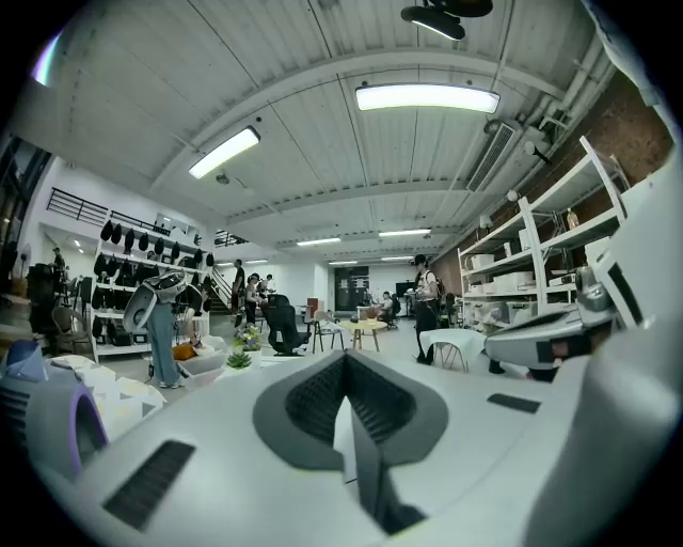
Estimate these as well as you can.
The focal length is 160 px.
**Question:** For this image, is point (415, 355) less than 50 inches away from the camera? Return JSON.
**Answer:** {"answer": false}

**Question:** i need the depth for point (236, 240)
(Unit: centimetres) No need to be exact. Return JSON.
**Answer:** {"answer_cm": 475}

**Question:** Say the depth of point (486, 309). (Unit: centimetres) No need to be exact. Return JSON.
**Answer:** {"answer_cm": 194}

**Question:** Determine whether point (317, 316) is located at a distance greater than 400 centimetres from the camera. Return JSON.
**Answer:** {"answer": false}

